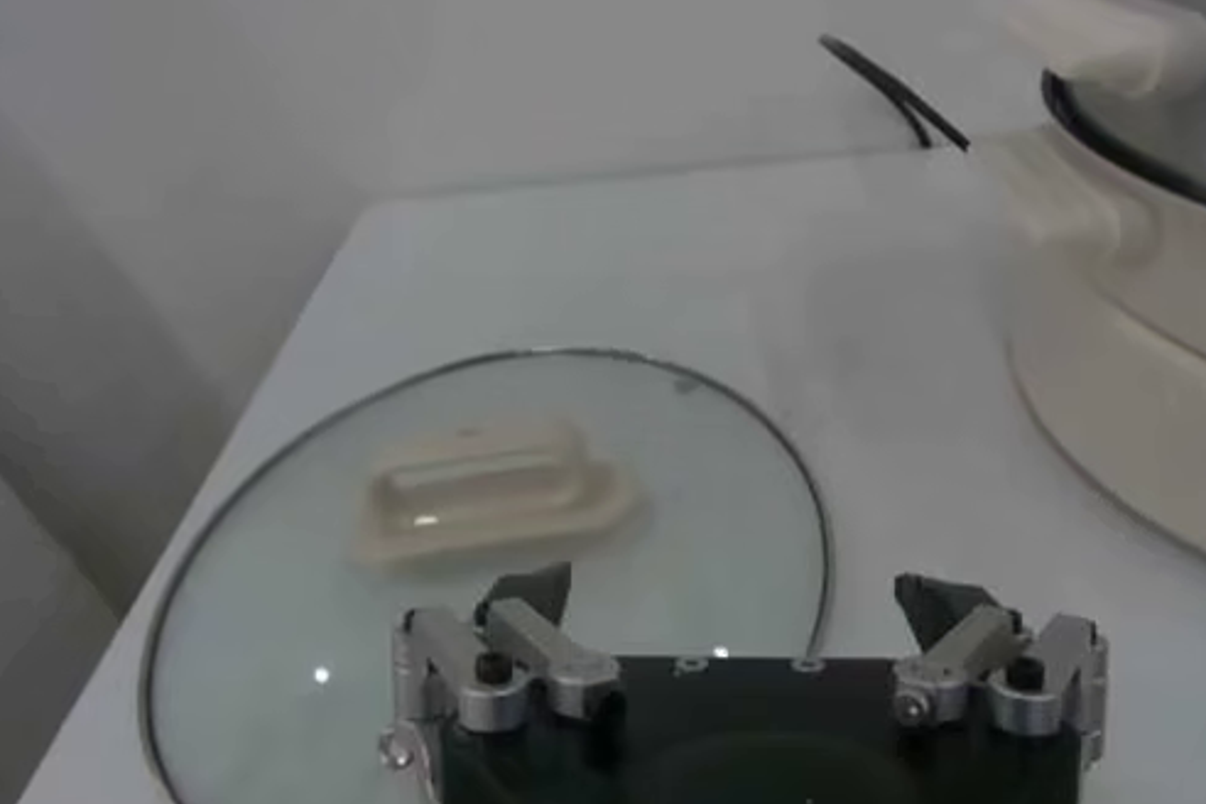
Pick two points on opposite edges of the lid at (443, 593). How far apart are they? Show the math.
Physical size ~ 28.4 cm
Edge pixels: (145, 736), (778, 434)
Apparent size = sqrt((778 - 145)**2 + (736 - 434)**2) = 701 px
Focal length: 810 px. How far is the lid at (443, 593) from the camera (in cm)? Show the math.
Depth = focal length * physical size / apparent size = 810 * 28.4 / 701 = 32.8 cm
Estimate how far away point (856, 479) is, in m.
0.378
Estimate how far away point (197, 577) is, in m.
0.350
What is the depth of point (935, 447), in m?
0.391
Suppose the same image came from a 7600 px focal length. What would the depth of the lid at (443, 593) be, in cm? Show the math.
Depth = focal length * physical size / apparent size = 7600 * 28.4 / 701 = 307.9 cm
